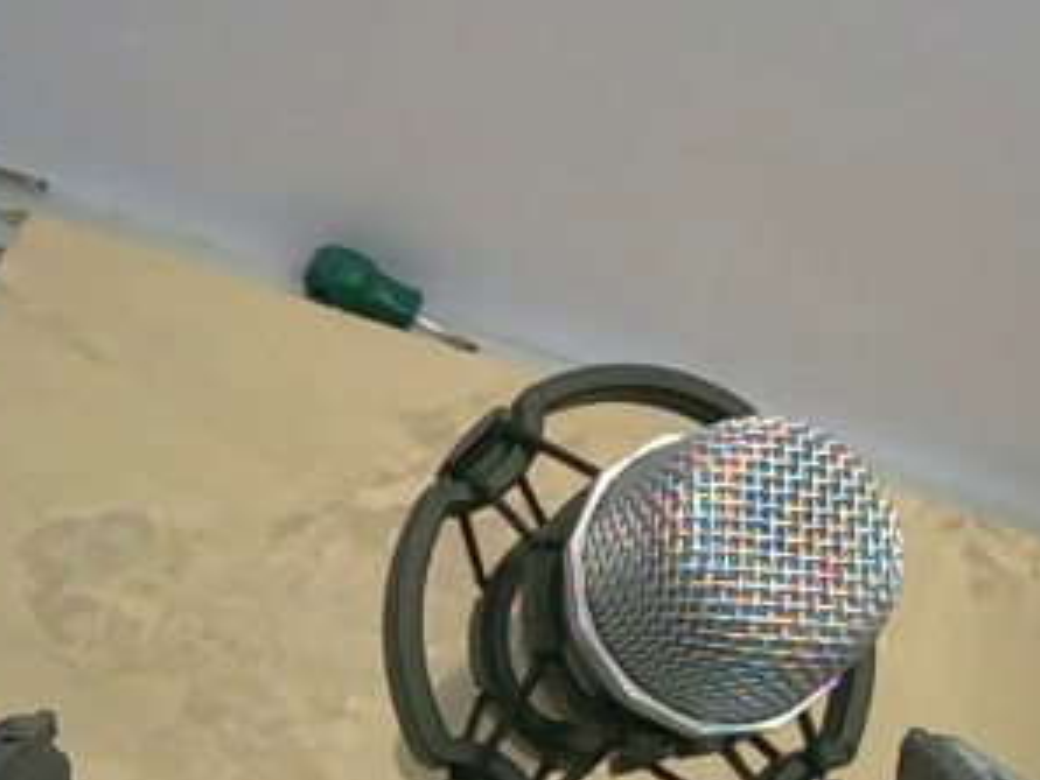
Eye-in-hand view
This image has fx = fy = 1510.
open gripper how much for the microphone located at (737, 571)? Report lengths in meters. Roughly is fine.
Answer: 0.05 meters
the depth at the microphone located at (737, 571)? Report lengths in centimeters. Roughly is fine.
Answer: 24 centimeters
